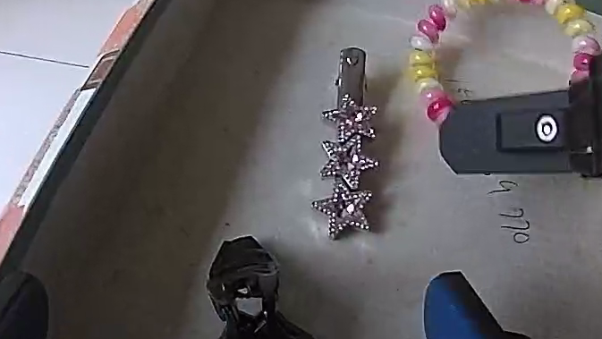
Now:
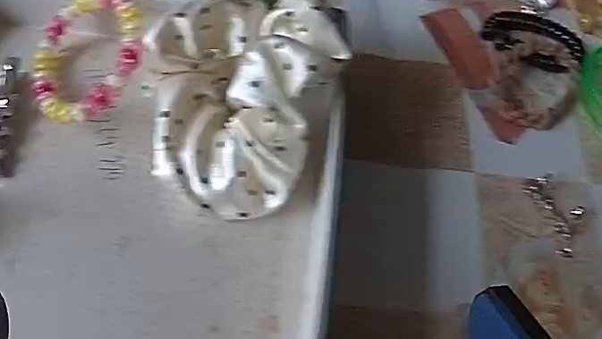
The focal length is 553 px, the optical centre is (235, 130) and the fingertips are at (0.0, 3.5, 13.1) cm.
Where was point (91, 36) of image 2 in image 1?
[461, 39]
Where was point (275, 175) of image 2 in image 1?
out of view
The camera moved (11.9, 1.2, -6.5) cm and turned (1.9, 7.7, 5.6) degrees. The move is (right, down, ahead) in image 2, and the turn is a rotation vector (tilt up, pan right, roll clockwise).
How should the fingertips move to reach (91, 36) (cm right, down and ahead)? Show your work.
Match in image 1: (461, 39)
Lens distortion: noticeable, but triangulation still works here
Without the rotation = (461, 39) rotated by (-1.9, -7.7, -5.6) degrees = (369, 44)
Disparity in x = 369 - 91 = 278 px
Pixels from centre = 369 - 235 = 134 px
Depth = (focal length * move right - pixels from centre * move ahead) / disparity = (553 * 11.9 - 134 * (-6.5)) / 278 = (6580.7 - (-871)) / 278 = 7451.7 / 278 = 26.8 cm
Right of the camera ~ -7.2 cm
Down from the camera ~ -4.7 cm
From the fingertips = (right, down, depth) - fingertips = (-7.2, -4.7, 26.8) - (0.0, 3.5, 13.1) = (-7.2, -8.2, 13.7) cm
Would the fingertips close on that exact spot? no
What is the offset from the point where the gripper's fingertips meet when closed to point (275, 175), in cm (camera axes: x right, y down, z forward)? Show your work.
Match in image 1: out of view, so can't triangulate
Depth ~ 20.9 cm
Right of the camera = (x - centre x) * depth / focal length = (275 - 235) * 20.9 / 553 = 1.5 cm
Down from the camera = (y - centre y) * depth / focal length = (175 - 130) * 20.9 / 553 = 1.7 cm
From the fingertips = (right, down, depth) - fingertips = (1.5, 1.7, 20.9) - (0.0, 3.5, 13.1) = (1.5, -1.8, 7.8) cm
Would the fingertips close on that exact spot? no
